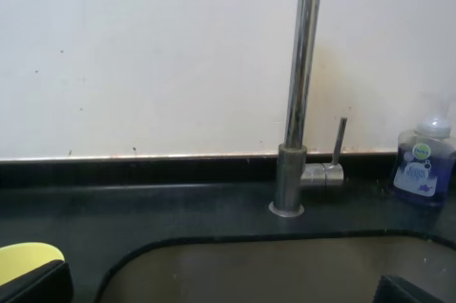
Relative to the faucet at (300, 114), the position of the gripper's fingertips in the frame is lower.
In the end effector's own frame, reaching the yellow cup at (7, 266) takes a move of 173 mm to the left, 104 mm down and 109 mm forward.
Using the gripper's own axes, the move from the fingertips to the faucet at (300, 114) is 93 mm to the right, 44 mm down and 315 mm forward.
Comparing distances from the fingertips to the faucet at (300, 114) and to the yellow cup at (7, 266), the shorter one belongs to the yellow cup.
